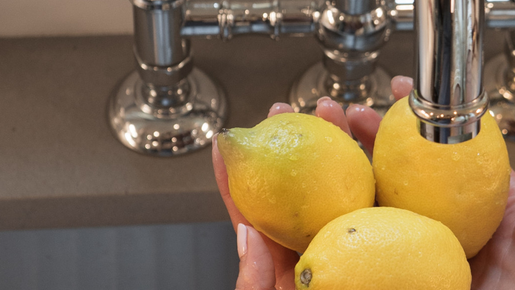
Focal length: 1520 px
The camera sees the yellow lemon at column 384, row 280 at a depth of 25.0in.
